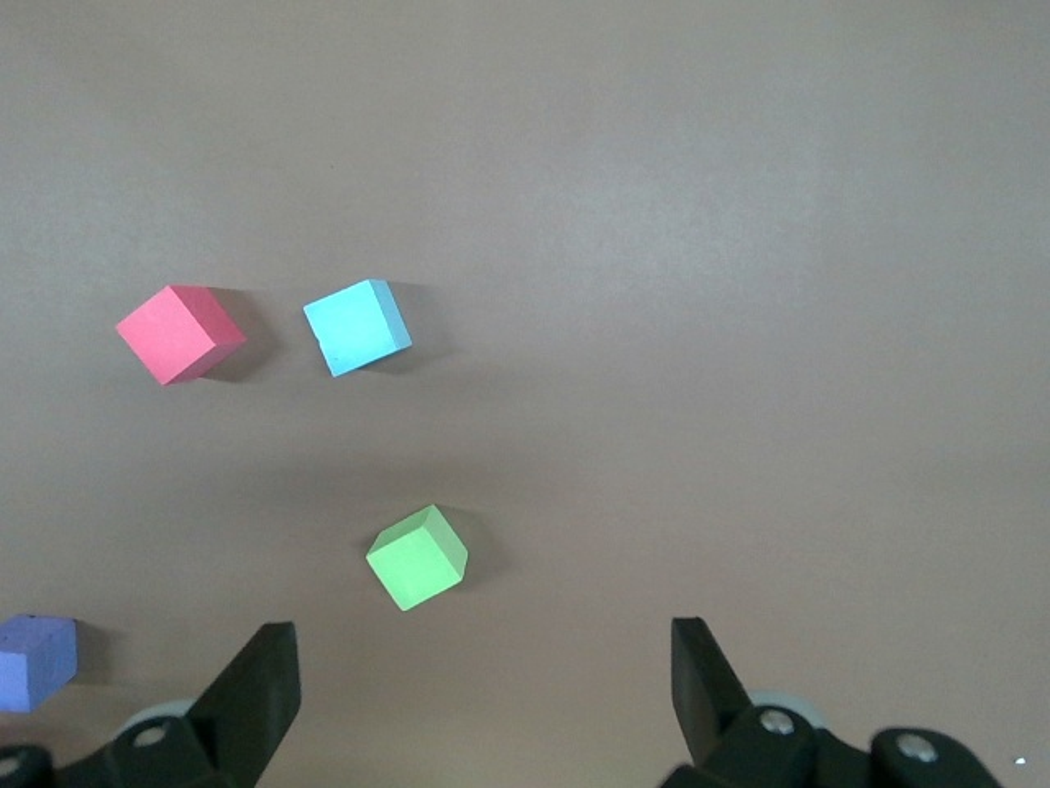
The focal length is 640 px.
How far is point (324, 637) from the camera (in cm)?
61.2
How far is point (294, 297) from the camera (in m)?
0.56
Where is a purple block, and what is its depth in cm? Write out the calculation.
Location: (38, 644)
Edges: (38, 616), (38, 705)
Size in the image = 705 − 616 = 89 px
True size ≈ 8.0 cm
Distance = focal length × true size / size in the image = 640 × 8.0 / 89 = 57.5 cm
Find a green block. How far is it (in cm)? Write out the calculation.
Location: (417, 557)
Edges: (383, 582), (455, 533)
Size in the image = √((455 − 383)² + (582 − 533)²) = 87 px
True size ≈ 7.5 cm
Distance = focal length × true size / size in the image = 640 × 7.5 / 87 = 55.2 cm
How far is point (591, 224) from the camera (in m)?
0.55
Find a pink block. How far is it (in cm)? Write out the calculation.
Location: (181, 332)
Edges: (143, 362), (218, 304)
Size in the image = √((218 − 143)² + (362 − 304)²) = 95 px
True size ≈ 7.7 cm
Distance = focal length × true size / size in the image = 640 × 7.7 / 95 = 51.9 cm
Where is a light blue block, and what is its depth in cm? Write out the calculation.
Location: (355, 324)
Edges: (318, 342), (397, 309)
Size in the image = √((397 − 318)² + (342 − 309)²) = 86 px
True size ≈ 6.9 cm
Distance = focal length × true size / size in the image = 640 × 6.9 / 86 = 51.3 cm
